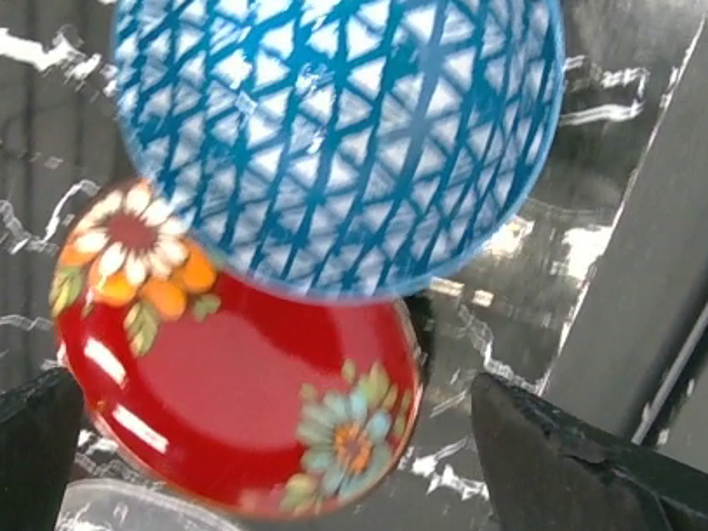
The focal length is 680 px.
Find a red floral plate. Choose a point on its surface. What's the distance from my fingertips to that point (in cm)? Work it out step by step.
Where the fingertips would meet: pixel (277, 383), depth ≈ 14.9 cm
Red floral plate: pixel (267, 403), depth ≈ 28.8 cm
Ahead = object depth - fingertip depth = 28.8 - 14.9 = 13.9 cm
Right of the fingertips ≈ -0.6 cm
Down from the fingertips ≈ 2.6 cm
Straight-line distance = √(ahead² + right² + down²) = √(13.9² + (-0.6)² + 2.6²) = 14.2 cm
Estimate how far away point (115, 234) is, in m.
0.270
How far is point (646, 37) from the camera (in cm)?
19.2
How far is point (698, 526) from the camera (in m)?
0.070
